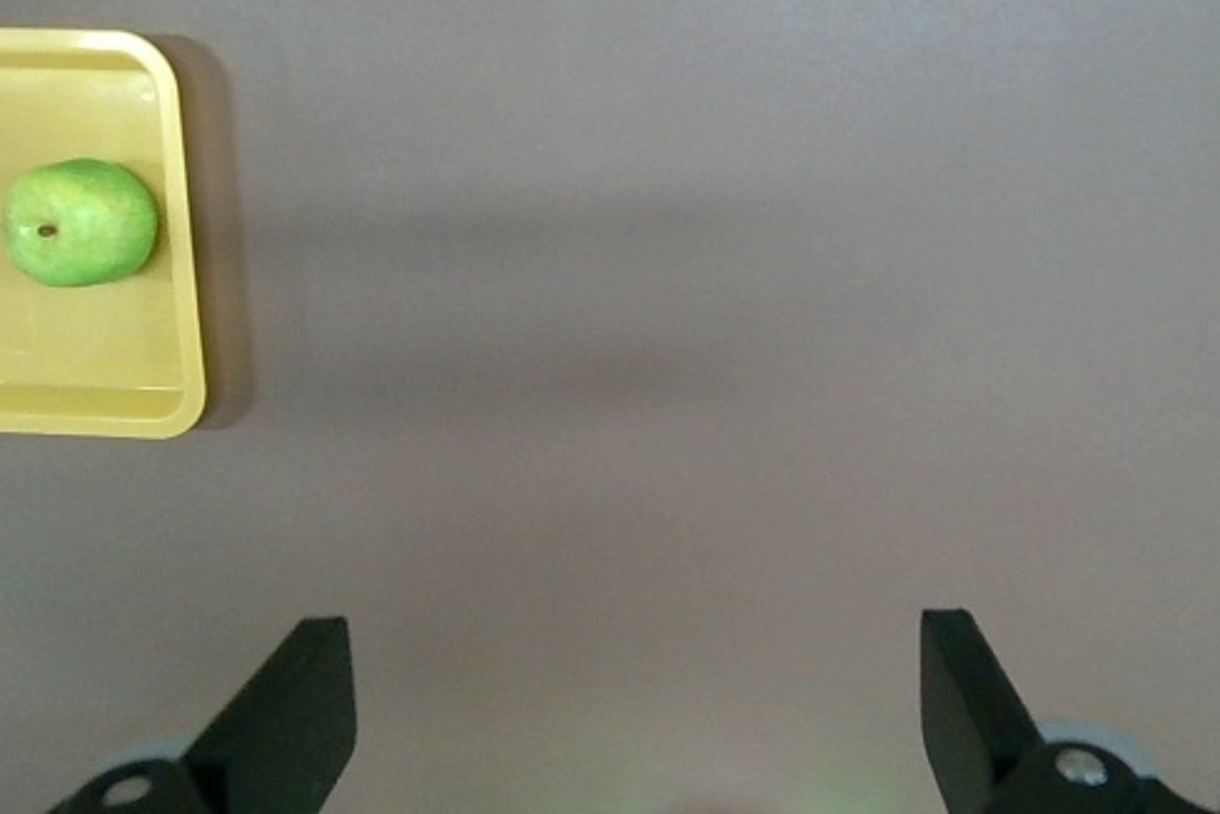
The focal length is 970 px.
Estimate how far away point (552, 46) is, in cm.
59.3
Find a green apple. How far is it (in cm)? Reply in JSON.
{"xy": [78, 218], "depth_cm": 56.4}
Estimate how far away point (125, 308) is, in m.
0.648
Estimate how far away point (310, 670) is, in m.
0.132
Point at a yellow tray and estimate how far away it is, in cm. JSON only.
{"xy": [6, 350], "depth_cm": 66.3}
